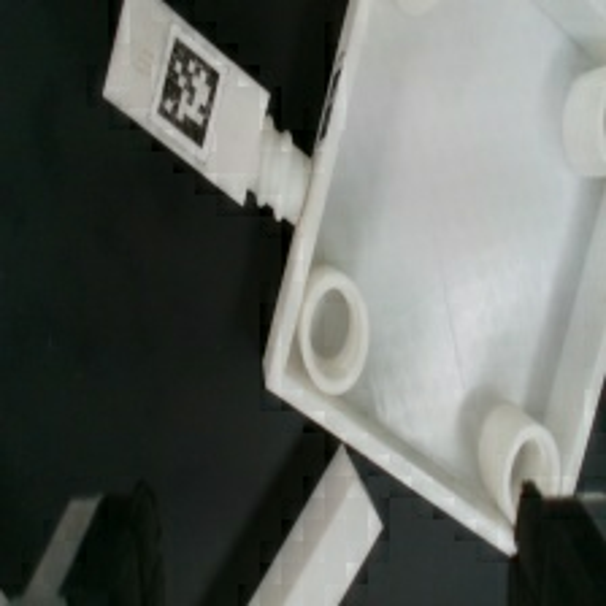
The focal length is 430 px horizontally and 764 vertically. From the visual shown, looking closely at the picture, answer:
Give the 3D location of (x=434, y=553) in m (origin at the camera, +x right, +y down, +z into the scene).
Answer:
(0.074, 0.083, 0.249)

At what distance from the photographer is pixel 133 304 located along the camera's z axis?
21.3 cm

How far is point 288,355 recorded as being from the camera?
0.199 m

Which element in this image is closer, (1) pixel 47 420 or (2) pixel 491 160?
(1) pixel 47 420

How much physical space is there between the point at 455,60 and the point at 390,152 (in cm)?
4.5

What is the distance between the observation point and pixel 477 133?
9.16 inches

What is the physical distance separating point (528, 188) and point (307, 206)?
0.132 meters

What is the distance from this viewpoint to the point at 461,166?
0.232m

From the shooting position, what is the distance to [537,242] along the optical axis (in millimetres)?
242

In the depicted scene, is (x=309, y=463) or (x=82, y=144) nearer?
(x=82, y=144)

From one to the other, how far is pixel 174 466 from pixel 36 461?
0.215 ft

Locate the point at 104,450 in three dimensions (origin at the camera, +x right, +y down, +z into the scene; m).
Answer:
(-0.102, 0.043, 0.216)

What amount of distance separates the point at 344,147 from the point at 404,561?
13.6cm

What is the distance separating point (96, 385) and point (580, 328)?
26.0 cm

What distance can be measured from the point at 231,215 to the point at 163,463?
80 millimetres

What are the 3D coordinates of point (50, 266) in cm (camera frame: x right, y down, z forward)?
(-12.4, -0.9, 20.6)

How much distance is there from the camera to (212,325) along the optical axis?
0.722 ft

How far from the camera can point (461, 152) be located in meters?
0.232

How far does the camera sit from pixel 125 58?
179 millimetres

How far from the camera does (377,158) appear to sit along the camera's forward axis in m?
0.225
